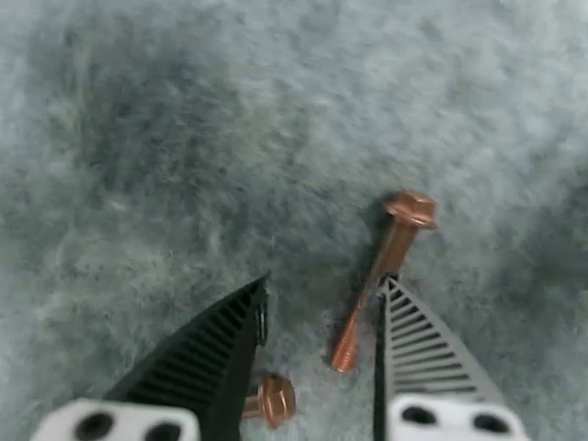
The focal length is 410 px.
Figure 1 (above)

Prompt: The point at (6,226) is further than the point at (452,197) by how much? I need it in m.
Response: 0.026

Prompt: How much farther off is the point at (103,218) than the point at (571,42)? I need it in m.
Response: 0.031

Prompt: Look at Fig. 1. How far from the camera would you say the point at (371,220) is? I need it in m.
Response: 0.150

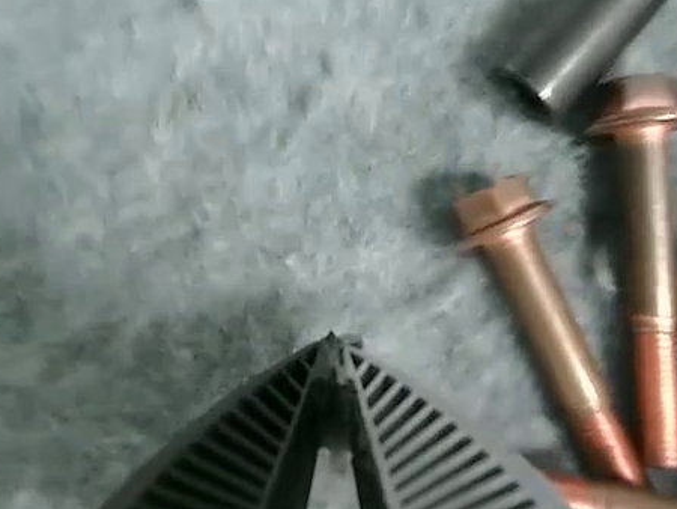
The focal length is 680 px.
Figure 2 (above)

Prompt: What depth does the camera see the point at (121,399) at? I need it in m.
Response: 0.144

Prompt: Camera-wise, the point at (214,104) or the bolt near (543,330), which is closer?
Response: bolt near (543,330)

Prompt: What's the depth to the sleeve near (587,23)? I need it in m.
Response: 0.125

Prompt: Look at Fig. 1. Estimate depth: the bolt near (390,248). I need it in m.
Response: 0.144

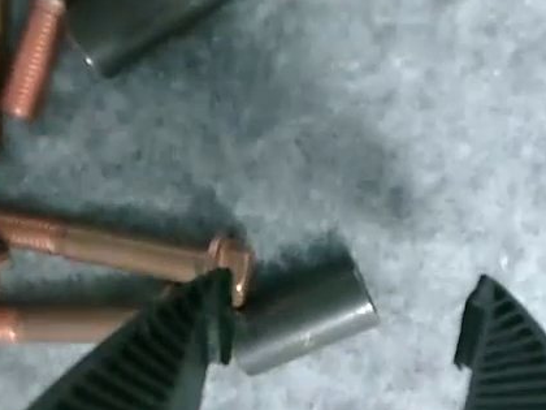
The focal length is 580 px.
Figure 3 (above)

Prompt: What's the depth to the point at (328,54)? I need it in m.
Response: 0.133

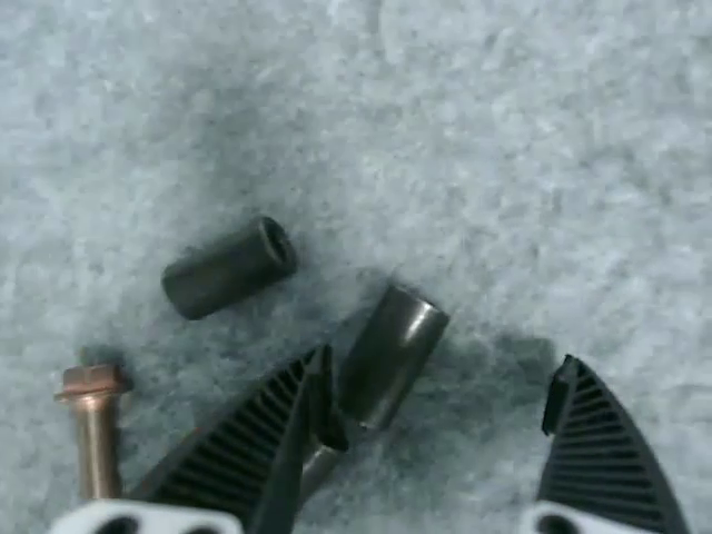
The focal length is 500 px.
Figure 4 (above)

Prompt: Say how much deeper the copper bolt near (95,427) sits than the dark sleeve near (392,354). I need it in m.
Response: 0.024

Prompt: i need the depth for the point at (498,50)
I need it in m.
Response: 0.138

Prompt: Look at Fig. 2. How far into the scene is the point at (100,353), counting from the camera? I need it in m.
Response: 0.145

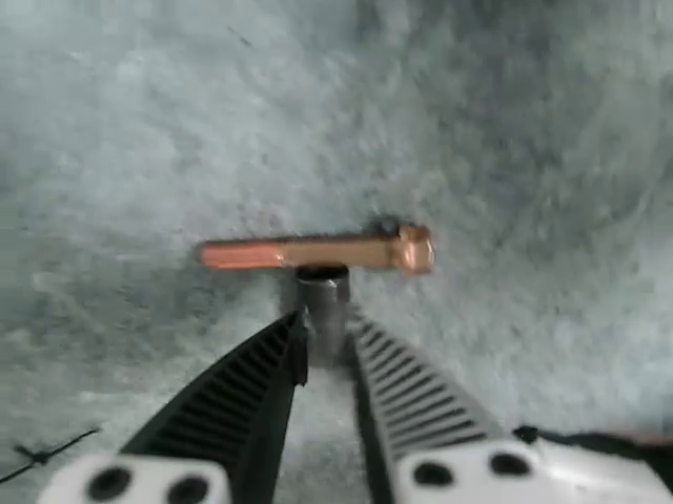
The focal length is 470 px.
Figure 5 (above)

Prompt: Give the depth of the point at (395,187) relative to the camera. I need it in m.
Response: 0.152

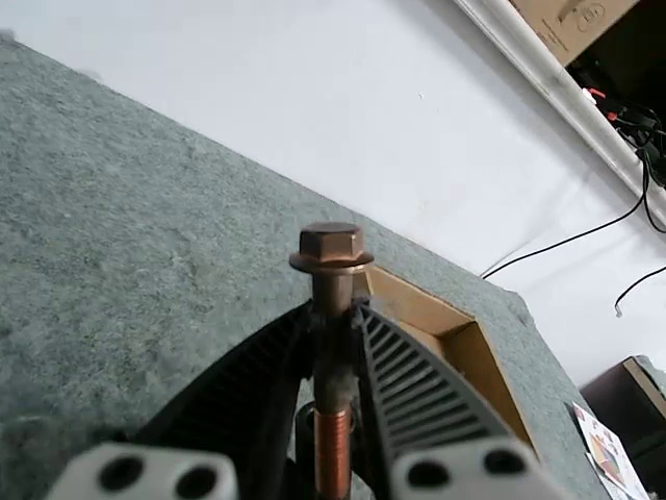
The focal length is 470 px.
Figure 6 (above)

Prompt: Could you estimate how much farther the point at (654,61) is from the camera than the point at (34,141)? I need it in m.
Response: 0.390

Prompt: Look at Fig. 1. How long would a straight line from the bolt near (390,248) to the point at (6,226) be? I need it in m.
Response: 0.155

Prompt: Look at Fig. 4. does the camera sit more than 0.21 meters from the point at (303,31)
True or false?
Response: false

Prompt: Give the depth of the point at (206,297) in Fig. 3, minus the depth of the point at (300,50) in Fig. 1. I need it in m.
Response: -0.034

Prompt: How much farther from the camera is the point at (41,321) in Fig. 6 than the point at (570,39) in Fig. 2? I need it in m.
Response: 0.096

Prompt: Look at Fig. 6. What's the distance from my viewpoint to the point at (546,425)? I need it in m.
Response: 0.506

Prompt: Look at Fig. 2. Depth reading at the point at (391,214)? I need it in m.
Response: 0.140

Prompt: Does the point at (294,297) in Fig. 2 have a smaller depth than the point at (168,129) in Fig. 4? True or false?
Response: true

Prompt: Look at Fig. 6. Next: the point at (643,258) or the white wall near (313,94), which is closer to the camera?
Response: white wall near (313,94)

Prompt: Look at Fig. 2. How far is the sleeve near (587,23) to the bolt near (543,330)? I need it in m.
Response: 0.057

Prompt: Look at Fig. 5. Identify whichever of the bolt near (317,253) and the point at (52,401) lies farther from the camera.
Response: point at (52,401)

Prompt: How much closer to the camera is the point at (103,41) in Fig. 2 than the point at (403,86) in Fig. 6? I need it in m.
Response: 0.328

